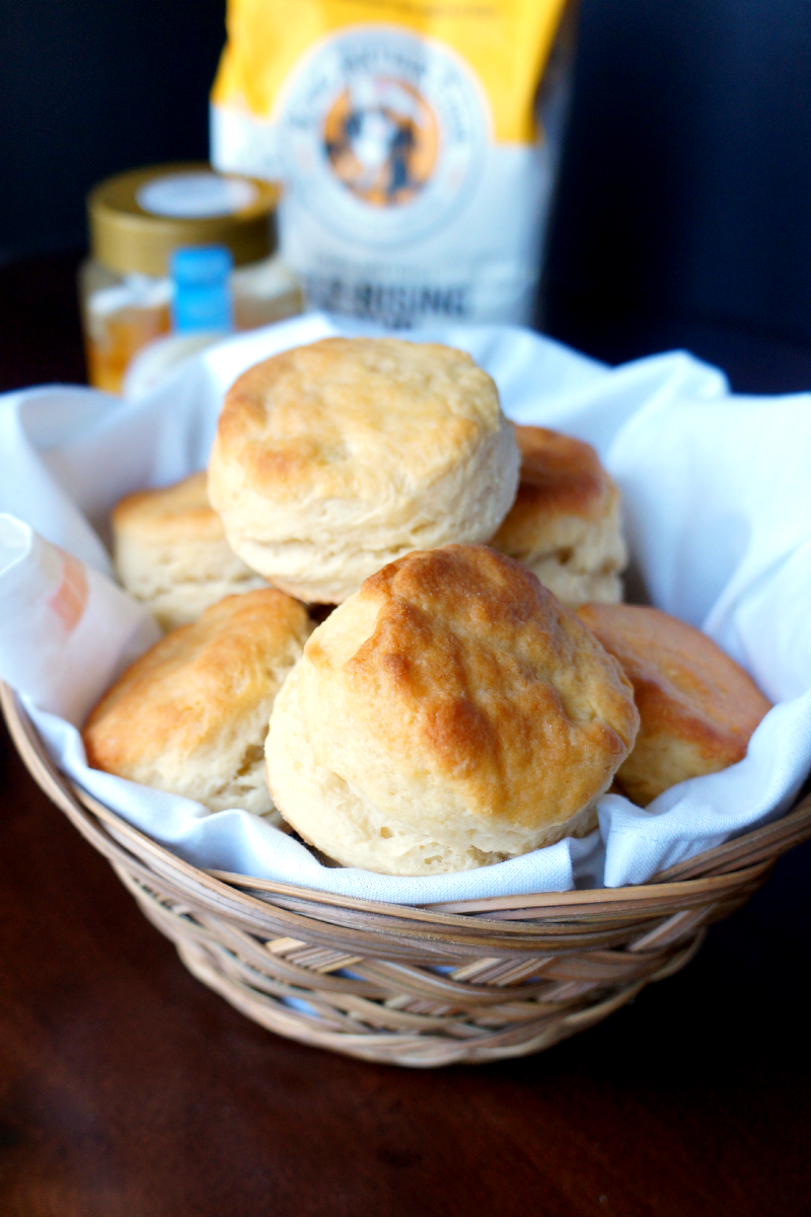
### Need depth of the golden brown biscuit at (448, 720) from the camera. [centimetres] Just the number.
28.1

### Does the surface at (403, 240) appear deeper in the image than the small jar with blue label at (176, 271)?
yes

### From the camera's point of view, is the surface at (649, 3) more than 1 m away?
no

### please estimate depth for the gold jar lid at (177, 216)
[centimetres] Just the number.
44.9

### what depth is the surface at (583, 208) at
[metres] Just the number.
0.623

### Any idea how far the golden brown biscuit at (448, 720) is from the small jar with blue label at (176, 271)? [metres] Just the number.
0.213

